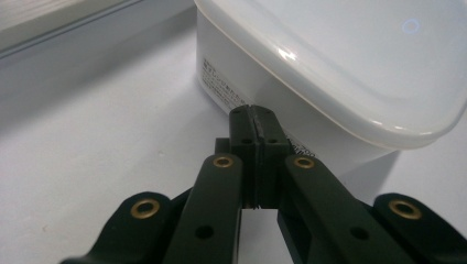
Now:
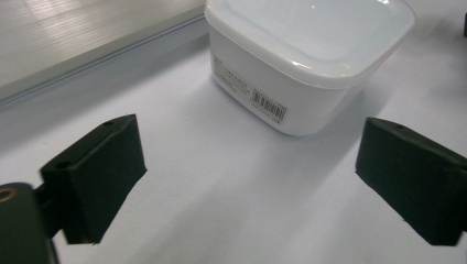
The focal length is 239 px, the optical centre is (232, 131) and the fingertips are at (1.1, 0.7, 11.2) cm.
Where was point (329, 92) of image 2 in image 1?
[377, 149]
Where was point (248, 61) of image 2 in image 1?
[263, 82]
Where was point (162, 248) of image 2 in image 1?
out of view
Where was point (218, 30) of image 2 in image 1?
[218, 27]
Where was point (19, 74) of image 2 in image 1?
out of view
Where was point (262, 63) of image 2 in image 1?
[288, 91]
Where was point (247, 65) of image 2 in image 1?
[259, 87]
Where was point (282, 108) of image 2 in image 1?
[308, 153]
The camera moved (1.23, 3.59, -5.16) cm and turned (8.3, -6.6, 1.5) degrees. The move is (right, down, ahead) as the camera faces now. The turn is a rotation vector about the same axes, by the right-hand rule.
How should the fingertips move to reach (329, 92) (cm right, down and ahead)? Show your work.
Same point in image 1: (377, 149)
Lens distortion: small
Corrected for the turn = (377, 149) rotated by (-8.3, 6.6, -1.5) degrees = (422, 183)
Shift in x = 422 - 329 = 93 px
Pixels from centre = 422 - 232 = 190 px
Depth = (focal length * move right - pixels from centre * move ahead) / shift = (239 * 1.23 - 190 * (-5.16)) / 93 = (293.97 - (-980.4)) / 93 = 1274.37 / 93 = 13.7 cm
Right of the camera = (x - centre x) * depth / focal length = (329 - 232) * 13.7 / 239 = 5.6 cm
Down from the camera = (y - centre y) * depth / focal length = (92 - 131) * 13.7 / 239 = -2.2 cm
From the fingertips = (right, down, depth) - fingertips = (5.6, -2.2, 13.7) - (1.1, 0.7, 11.2) = (4.5, -2.9, 2.5) cm
Between the fingers? no
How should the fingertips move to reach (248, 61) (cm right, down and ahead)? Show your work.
Same point in image 1: (263, 82)
Lens distortion: small
Corrected for the turn = (263, 82) rotated by (-8.3, 6.6, -1.5) degrees = (290, 115)
Shift in y = 115 - 61 = 54 px
Pixels from centre = 115 - 131 = -16 px
Depth = (focal length * move down - pixels from centre * move ahead) / shift = (239 * 3.59 - (-16) * (-5.16)) / 54 = (858.01 - 82.56) / 54 = 775.45 / 54 = 14.4 cm
Right of the camera = (x - centre x) * depth / focal length = (248 - 232) * 14.4 / 239 = 1.0 cm
Down from the camera = (y - centre y) * depth / focal length = (61 - 131) * 14.4 / 239 = -4.2 cm
From the fingertips = (right, down, depth) - fingertips = (1.0, -4.2, 14.4) - (1.1, 0.7, 11.2) = (-0.1, -4.9, 3.2) cm
Between the fingers? no
